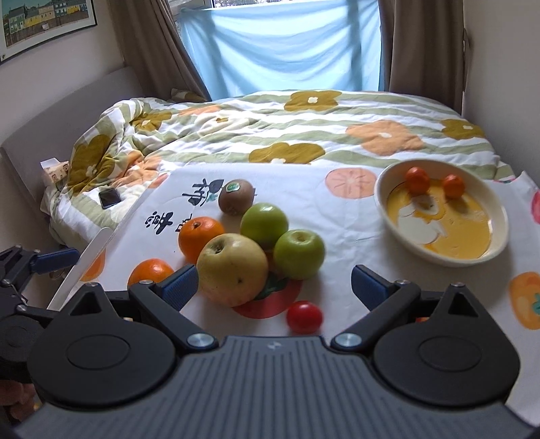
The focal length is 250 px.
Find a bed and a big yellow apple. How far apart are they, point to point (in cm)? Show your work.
Bed: pixel (303, 125), depth ≈ 94.6 cm
Big yellow apple: pixel (233, 265), depth ≈ 21.7 cm
Offset in the image plane ≈ 40.7 cm
Depth offset = 94.6 - 21.7 = 72.9 cm
Distance = √(offset in the image plane² + depth offset²) = √(40.7² + 72.9²) = 83.5 cm
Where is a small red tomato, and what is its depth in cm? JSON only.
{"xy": [304, 317], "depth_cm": 20.3}
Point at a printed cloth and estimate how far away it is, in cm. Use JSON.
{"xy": [337, 220], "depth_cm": 31.5}
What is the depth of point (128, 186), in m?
0.842
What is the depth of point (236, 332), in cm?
22.1
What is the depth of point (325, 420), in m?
0.033
